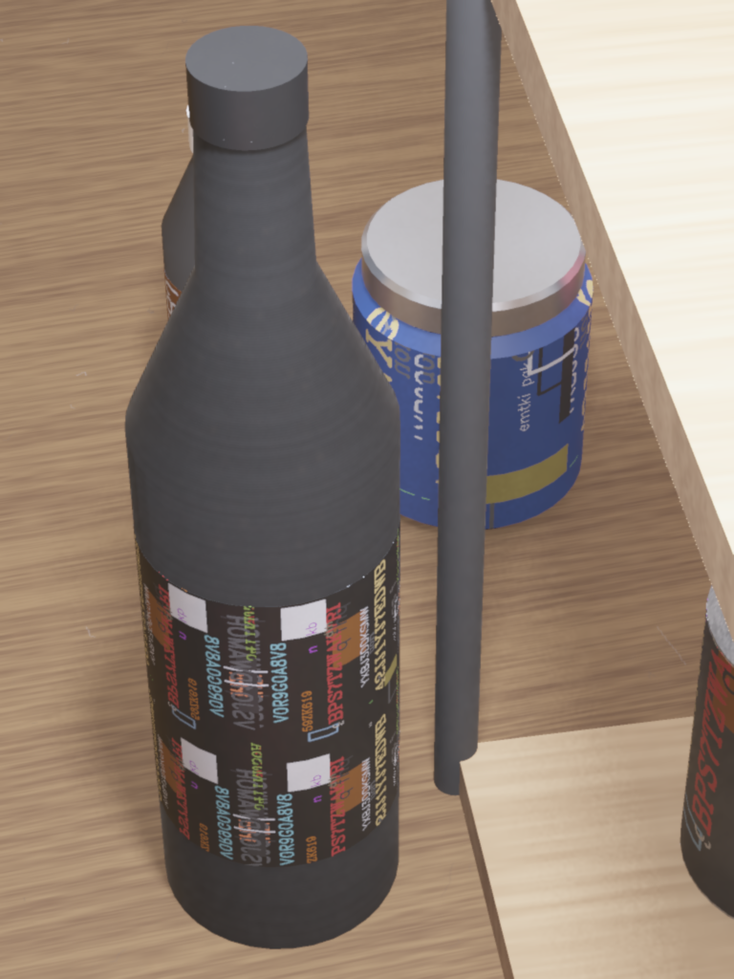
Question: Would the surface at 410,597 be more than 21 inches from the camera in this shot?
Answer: Yep

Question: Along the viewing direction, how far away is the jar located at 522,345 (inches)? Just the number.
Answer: 34.4

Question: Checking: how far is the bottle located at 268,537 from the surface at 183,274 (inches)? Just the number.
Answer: 9.0

